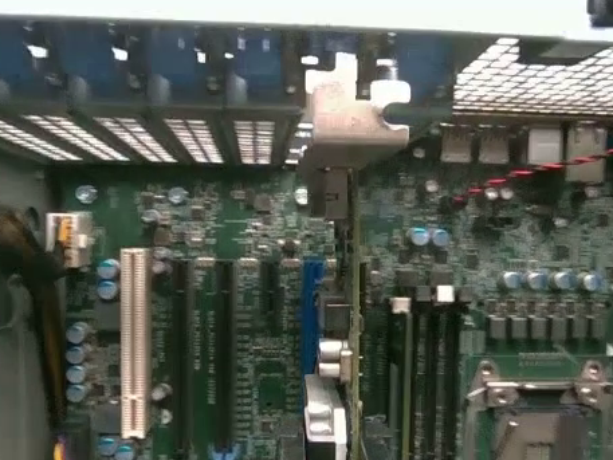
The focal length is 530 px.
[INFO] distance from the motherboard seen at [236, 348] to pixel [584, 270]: 17.7cm
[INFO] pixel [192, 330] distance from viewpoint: 24.5cm
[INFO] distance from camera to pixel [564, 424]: 25.9cm
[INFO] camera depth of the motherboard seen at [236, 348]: 24.8cm
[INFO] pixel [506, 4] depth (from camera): 10.7cm
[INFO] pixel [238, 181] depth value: 25.1cm
